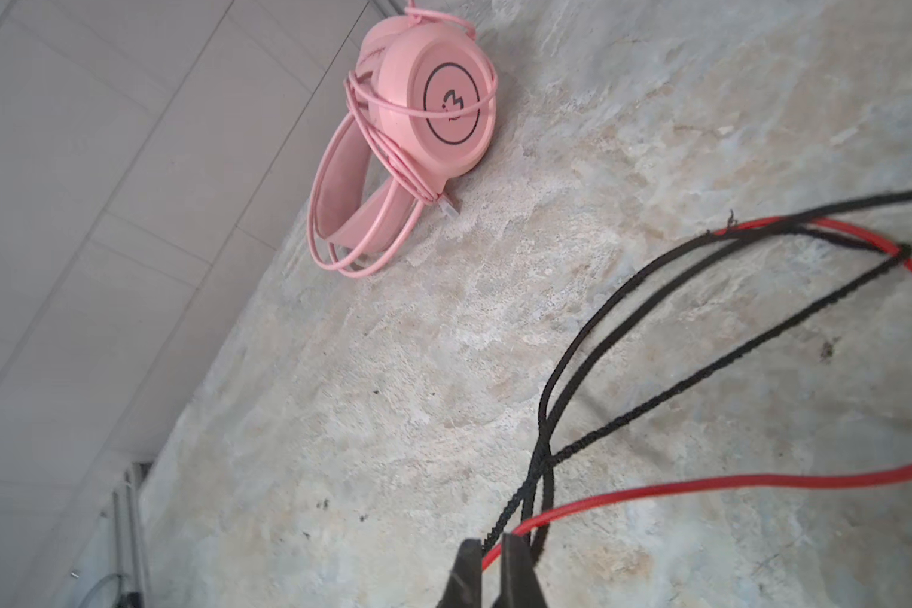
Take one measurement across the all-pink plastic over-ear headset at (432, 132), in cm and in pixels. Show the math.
True span ≈ 11.3 cm
Opposite edges: (346, 99), (484, 152)
Span in pixels = √((484 − 346)² + (152 − 99)²) = 148 px
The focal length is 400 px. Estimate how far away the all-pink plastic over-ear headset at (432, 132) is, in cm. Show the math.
Distance from the camera = focal length × true span ÷ span in pixels = 400 × 11.3 ÷ 148 = 30.5 cm
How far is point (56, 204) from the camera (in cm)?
45.8
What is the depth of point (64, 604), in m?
0.53
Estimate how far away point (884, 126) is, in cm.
18.1
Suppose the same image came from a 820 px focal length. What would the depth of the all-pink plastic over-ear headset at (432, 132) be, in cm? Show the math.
Distance from the camera = focal length × true span ÷ span in pixels = 820 × 11.3 ÷ 148 = 62.6 cm
